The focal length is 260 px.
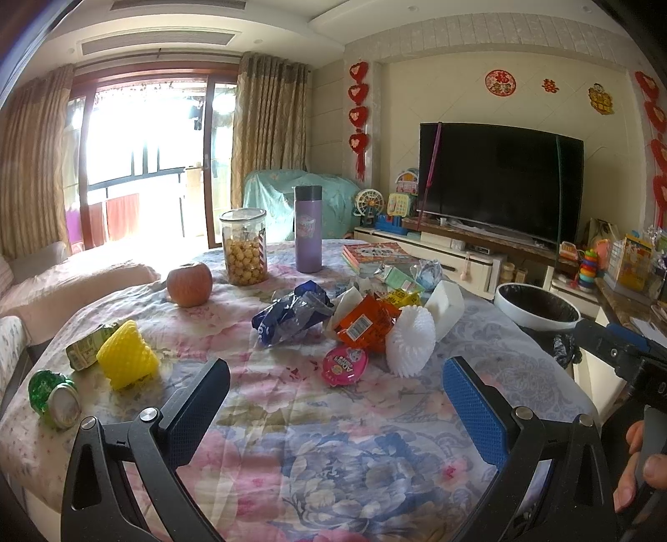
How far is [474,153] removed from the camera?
4.569ft

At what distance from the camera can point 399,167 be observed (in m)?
1.91

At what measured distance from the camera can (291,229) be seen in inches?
69.52

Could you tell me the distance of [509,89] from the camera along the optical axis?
1.09 meters

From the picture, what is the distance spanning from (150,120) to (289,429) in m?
3.14

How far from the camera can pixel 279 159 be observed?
2265mm

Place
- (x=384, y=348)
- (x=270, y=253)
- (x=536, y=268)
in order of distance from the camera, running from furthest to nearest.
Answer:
(x=536, y=268)
(x=270, y=253)
(x=384, y=348)

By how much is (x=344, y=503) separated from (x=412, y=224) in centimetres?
176.6

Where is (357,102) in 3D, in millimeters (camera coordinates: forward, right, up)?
(1773, 183, 1432)

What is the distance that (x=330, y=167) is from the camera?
229.7cm

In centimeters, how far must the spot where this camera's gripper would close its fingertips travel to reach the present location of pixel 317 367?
19.7

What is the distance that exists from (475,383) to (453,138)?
6.050ft

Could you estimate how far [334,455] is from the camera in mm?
194

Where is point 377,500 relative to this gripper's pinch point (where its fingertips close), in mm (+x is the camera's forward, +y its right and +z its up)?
(19, 34, -139)

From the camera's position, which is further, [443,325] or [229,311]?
[229,311]

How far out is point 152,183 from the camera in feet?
7.62

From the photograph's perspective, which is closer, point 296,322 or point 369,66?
point 296,322

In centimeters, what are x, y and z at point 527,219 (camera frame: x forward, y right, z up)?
(129.5, 120.6, 37.8)

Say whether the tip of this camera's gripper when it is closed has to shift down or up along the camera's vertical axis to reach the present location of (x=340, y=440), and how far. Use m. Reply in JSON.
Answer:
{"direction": "down", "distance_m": 0.113}

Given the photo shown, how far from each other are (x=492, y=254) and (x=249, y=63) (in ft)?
8.02

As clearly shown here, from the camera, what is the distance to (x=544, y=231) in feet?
4.04

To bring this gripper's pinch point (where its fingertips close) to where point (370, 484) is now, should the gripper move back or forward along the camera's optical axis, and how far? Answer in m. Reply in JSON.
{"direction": "forward", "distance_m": 0.035}

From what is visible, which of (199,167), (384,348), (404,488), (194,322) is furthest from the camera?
(199,167)

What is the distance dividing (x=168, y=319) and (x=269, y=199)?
5.334 feet

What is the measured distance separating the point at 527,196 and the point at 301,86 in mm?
2215

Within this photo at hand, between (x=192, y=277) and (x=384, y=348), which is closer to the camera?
(x=384, y=348)

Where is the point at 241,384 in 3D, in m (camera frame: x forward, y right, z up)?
(0.278, -0.110, -0.122)
